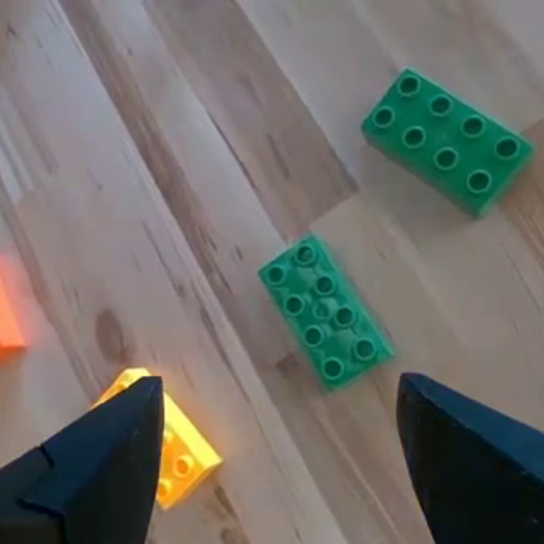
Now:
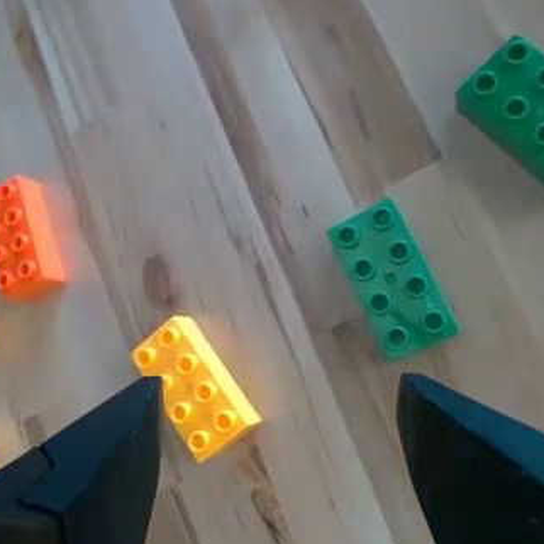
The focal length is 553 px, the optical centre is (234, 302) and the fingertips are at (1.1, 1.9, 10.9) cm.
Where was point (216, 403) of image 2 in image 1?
[173, 449]
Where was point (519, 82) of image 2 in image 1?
[414, 112]
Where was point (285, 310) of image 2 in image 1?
[232, 351]
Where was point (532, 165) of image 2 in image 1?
[441, 187]
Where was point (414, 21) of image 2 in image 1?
[317, 62]
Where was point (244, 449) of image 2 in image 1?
[209, 491]
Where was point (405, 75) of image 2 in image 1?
[315, 112]
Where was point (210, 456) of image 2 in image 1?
[175, 502]
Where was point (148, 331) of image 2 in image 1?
[106, 385]
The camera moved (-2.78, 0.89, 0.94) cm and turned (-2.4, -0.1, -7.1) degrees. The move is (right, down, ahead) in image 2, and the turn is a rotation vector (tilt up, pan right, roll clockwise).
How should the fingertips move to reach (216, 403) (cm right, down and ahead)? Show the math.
In image 1: (173, 449)
Lens distortion: small
Corrected for the turn = (173, 449) rotated by (2.4, 0.1, 7.1) degrees = (158, 416)
Disparity in x = 158 − 216 = -58 px
Pixels from centre = 158 − 234 = -76 px
Depth = (focal length × move right − pixels from centre × move ahead) ÷ disparity = (553 × (-2.78) − (-76) × 0.94) ÷ (-58) = (-1537.34 − (-71.44)) ÷ (-58) = -1465.9 ÷ (-58) = 25.3 cm
Right of the camera = (x − centre x) × depth ÷ focal length = (216 − 234) × 25.3 ÷ 553 = -0.8 cm
Down from the camera = (y − centre y) × depth ÷ focal length = (403 − 302) × 25.3 ÷ 553 = 4.6 cm
Offset = (right, down, depth) − fingertips = (-0.8, 4.6, 25.3) − (1.1, 1.9, 10.9) = (-1.9, 2.7, 14.4) cm
Between the fingers? no
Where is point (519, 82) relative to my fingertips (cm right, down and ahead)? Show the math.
In image 1: (414, 112)
Lens distortion: small
Corrected for the turn = (414, 112) rotated by (2.4, 0.1, 7.1) degrees = (442, 110)
Disparity in x = 442 − 519 = -77 px
Pixels from centre = 442 − 234 = 208 px
Depth = (focal length × move right − pixels from centre × move ahead) ÷ disparity = (553 × (-2.78) − 208 × 0.94) ÷ (-77) = (-1537.34 − 195.52) ÷ (-77) = -1732.86 ÷ (-77) = 22.5 cm
Right of the camera ≈ 11.7 cm
Down from the camera ≈ -9.1 cm
Offset = (right, down, depth) − fingertips = (11.7, -9.1, 22.5) − (1.1, 1.9, 10.9) = (10.6, -11.0, 11.6) cm
Between the fingers? no
